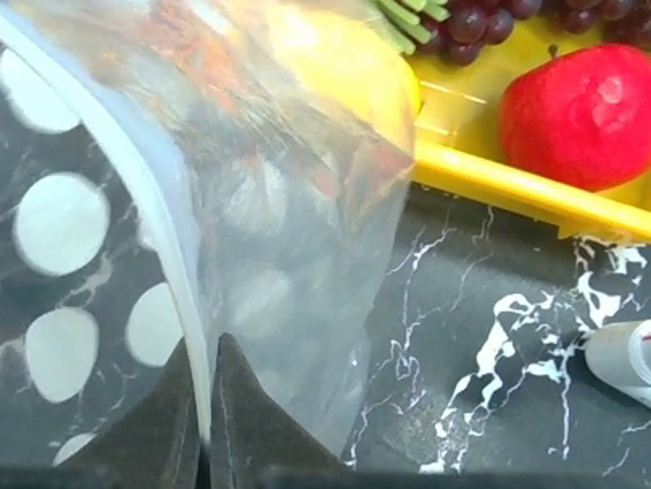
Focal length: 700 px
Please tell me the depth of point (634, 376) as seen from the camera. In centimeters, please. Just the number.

36.8

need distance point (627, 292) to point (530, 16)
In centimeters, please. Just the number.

16.5

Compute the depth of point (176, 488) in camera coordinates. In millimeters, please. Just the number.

70

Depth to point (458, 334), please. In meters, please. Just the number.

0.398

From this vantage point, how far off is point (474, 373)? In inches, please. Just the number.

15.6

